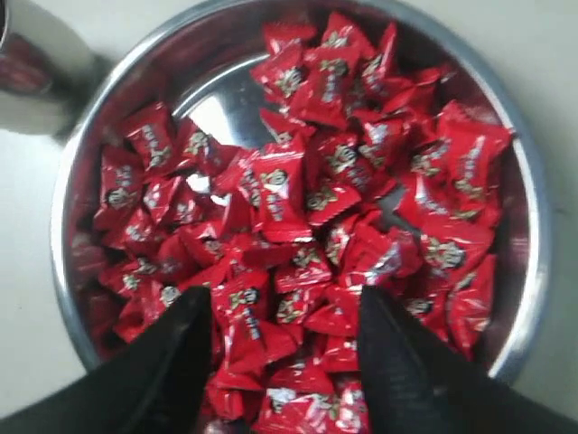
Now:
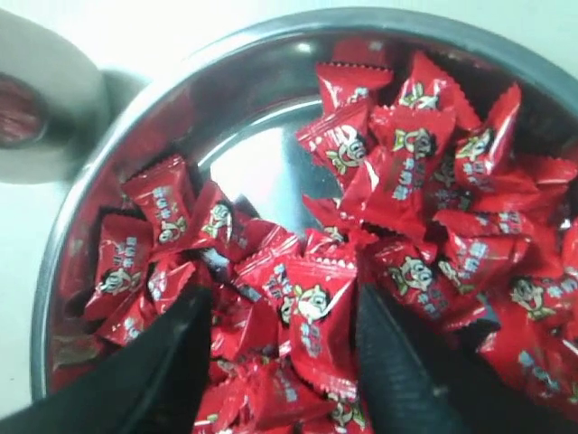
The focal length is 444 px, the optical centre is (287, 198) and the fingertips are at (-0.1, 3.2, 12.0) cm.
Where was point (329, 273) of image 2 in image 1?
[285, 160]
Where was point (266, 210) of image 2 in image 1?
[231, 138]
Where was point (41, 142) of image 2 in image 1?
[46, 95]
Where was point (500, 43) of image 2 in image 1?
out of view
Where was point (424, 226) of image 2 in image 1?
[345, 121]
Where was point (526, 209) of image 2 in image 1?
[409, 100]
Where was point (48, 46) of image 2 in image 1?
[50, 22]
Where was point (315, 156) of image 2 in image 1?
[266, 87]
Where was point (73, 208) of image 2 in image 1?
[79, 142]
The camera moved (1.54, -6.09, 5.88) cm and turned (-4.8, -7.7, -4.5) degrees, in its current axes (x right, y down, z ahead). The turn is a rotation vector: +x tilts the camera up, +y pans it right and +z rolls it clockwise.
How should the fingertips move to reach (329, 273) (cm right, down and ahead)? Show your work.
Same point in image 1: (285, 160)
Lens distortion: small
With the camera's turn undone = (285, 160) rotated by (4.8, 7.7, 4.5) degrees = (350, 124)
Shift in y = 124 − 273 = -149 px
Pixels from centre = 124 − 198 = -74 px
Depth = (focal length × move down − pixels from centre × move ahead) ÷ shift = (444 × (-6.09) − (-74) × 5.88) ÷ (-149) = (-2703.96 − (-435.12)) ÷ (-149) = -2268.84 ÷ (-149) = 15.2 cm
Right of the camera = (x − centre x) × depth ÷ focal length = (329 − 287) × 15.2 ÷ 444 = 1.4 cm
Down from the camera = (y − centre y) × depth ÷ focal length = (273 − 198) × 15.2 ÷ 444 = 2.6 cm
Offset = (right, down, depth) − fingertips = (1.4, 2.6, 15.2) − (-0.1, 3.2, 12.0) = (1.5, -0.6, 3.2) cm
Between the fingers? no
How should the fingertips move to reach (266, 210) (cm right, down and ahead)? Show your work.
Same point in image 1: (231, 138)
Lens distortion: small
With the camera's turn undone = (231, 138) rotated by (4.8, 7.7, 4.5) degrees = (297, 98)
Shift in y = 98 − 210 = -112 px
Pixels from centre = 98 − 198 = -100 px
Depth = (focal length × move down − pixels from centre × move ahead) ÷ shift = (444 × (-6.09) − (-100) × 5.88) ÷ (-112) = (-2703.96 − (-588)) ÷ (-112) = -2115.96 ÷ (-112) = 18.9 cm
Right of the camera = (x − centre x) × depth ÷ focal length = (266 − 287) × 18.9 ÷ 444 = -0.9 cm
Down from the camera = (y − centre y) × depth ÷ focal length = (210 − 198) × 18.9 ÷ 444 = 0.5 cm
Offset = (right, down, depth) − fingertips = (-0.9, 0.5, 18.9) − (-0.1, 3.2, 12.0) = (-0.8, -2.7, 6.9) cm
Between the fingers? no
